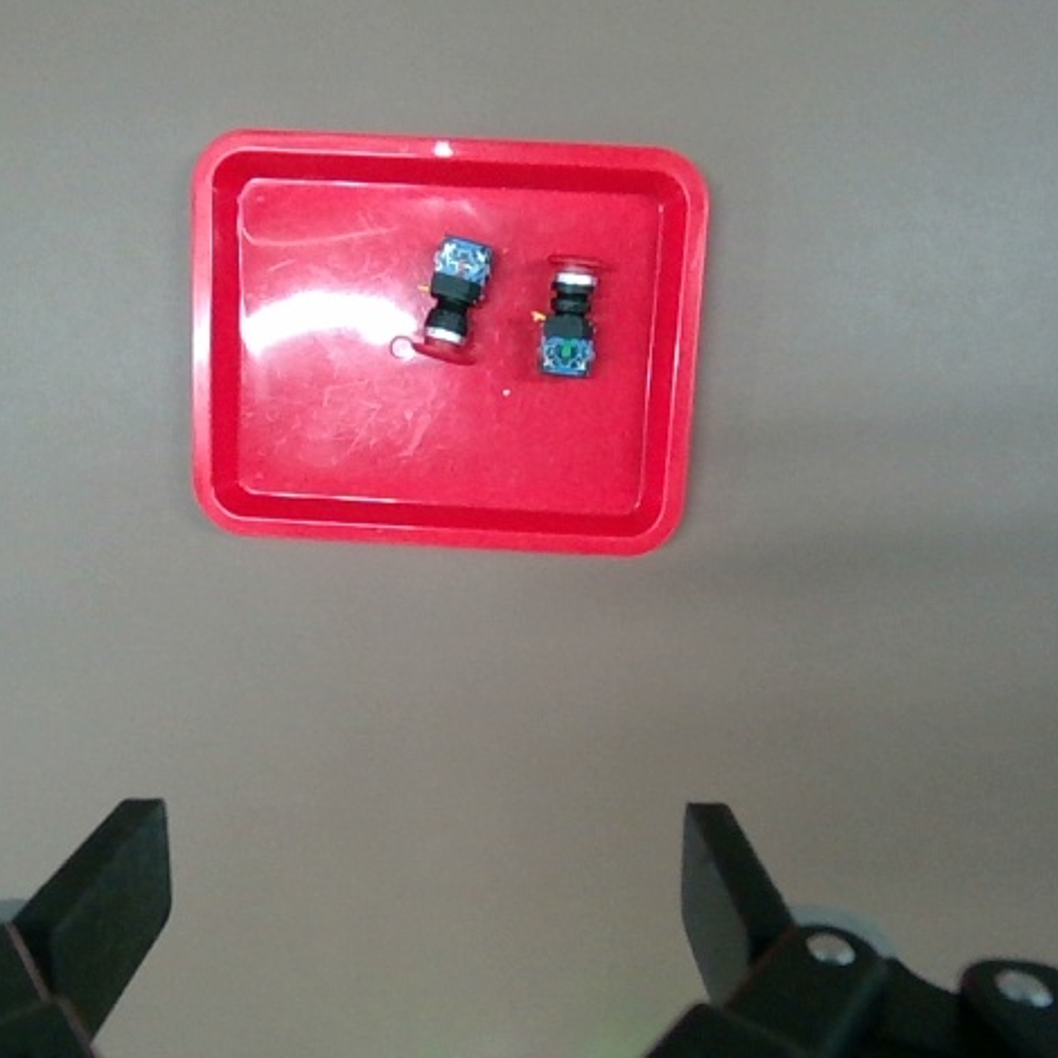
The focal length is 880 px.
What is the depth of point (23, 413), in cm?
61.8
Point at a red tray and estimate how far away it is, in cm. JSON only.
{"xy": [332, 436], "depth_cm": 61.6}
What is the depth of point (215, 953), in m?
0.691
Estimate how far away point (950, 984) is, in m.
0.683
